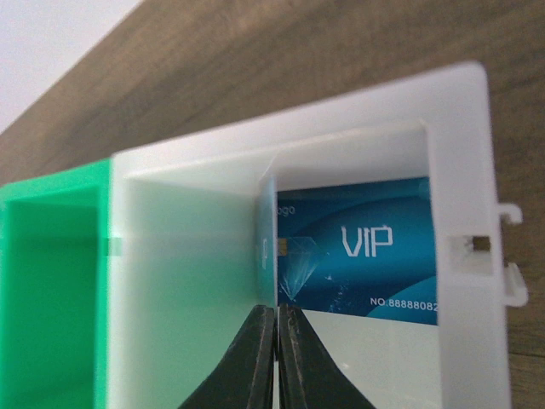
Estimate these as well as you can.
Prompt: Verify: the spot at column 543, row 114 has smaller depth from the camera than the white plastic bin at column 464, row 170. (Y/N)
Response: N

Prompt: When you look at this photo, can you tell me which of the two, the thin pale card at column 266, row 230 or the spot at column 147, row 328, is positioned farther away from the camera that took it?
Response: the thin pale card at column 266, row 230

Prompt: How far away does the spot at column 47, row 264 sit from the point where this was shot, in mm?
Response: Roughly 203 mm.

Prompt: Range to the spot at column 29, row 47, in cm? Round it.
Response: 30 cm from the camera.

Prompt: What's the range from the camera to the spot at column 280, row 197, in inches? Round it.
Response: Its depth is about 6 in.

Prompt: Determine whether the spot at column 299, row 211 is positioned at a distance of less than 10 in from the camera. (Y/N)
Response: Y

